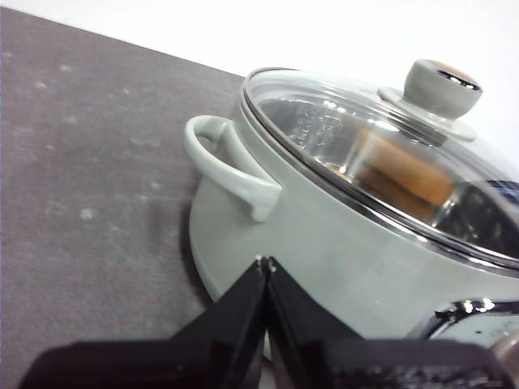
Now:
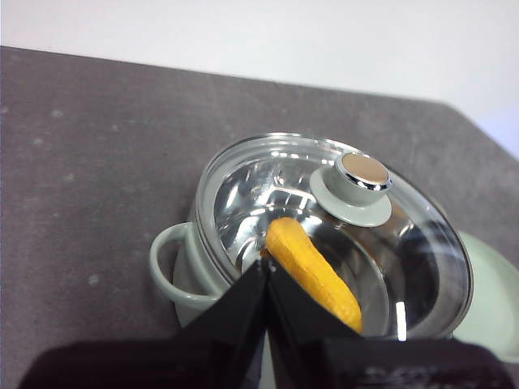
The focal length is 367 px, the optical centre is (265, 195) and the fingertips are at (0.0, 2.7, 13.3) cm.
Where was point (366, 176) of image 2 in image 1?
[456, 75]
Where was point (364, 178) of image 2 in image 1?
[455, 75]
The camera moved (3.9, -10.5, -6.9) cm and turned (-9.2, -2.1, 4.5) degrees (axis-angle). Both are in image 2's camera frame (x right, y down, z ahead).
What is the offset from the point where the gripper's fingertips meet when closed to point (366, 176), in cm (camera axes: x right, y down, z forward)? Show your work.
In image 1: (456, 75)
Lens distortion: small
With the camera's turn undone = (456, 75) rotated by (9.2, 2.1, -4.5) degrees = (475, -15)
Disparity in y = -15 − 176 = -191 px
Pixels from centre = -15 − 195 = -210 px
Depth = (focal length × move down − pixels from centre × move ahead) / disparity = (367 × (-10.5) − (-210) × (-6.9)) / (-191) = (-3853.5 − 1449) / (-191) = -5302.5 / (-191) = 27.8 cm
Right of the camera = (x − centre x) × depth / focal length = (366 − 265) × 27.8 / 367 = 7.7 cm
Down from the camera = (y − centre y) × depth / focal length = (176 − 195) × 27.8 / 367 = -1.4 cm
Offset = (right, down, depth) − fingertips = (7.7, -1.4, 27.8) − (0.0, 2.7, 13.3) = (7.7, -4.1, 14.5) cm
Would closing now pinch that exact spot? no
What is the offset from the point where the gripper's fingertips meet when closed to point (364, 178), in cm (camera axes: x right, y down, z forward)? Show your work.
In image 1: (455, 75)
Lens distortion: small
With the camera's turn undone = (455, 75) rotated by (9.2, 2.1, -4.5) degrees = (474, -15)
Disparity in y = -15 − 178 = -193 px
Pixels from centre = -15 − 195 = -210 px
Depth = (focal length × move down − pixels from centre × move ahead) / disparity = (367 × (-10.5) − (-210) × (-6.9)) / (-193) = (-3853.5 − 1449) / (-193) = -5302.5 / (-193) = 27.5 cm
Right of the camera = (x − centre x) × depth / focal length = (364 − 265) × 27.5 / 367 = 7.4 cm
Down from the camera = (y − centre y) × depth / focal length = (178 − 195) × 27.5 / 367 = -1.3 cm
Offset = (right, down, depth) − fingertips = (7.4, -1.3, 27.5) − (0.0, 2.7, 13.3) = (7.4, -4.0, 14.2) cm
Would closing now pinch that exact spot? no
